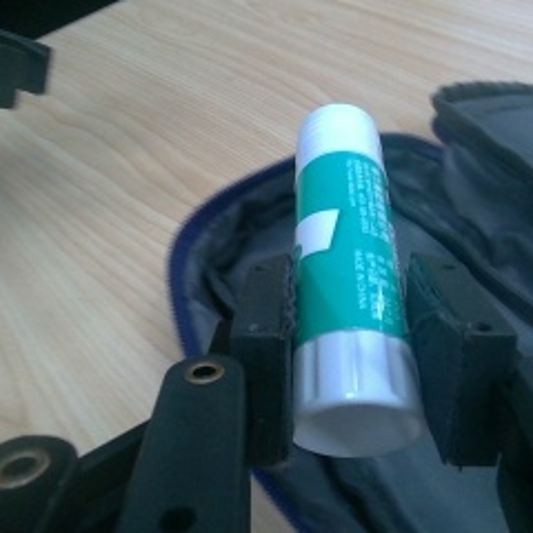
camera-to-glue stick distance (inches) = 2.9
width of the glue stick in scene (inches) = 0.8
